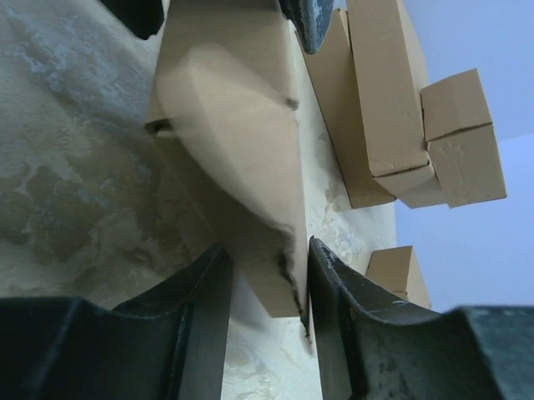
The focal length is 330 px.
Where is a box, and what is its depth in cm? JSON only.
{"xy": [459, 125], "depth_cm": 32.0}
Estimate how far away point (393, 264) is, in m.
0.46
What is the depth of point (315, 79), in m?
0.44
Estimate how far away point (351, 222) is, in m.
0.46
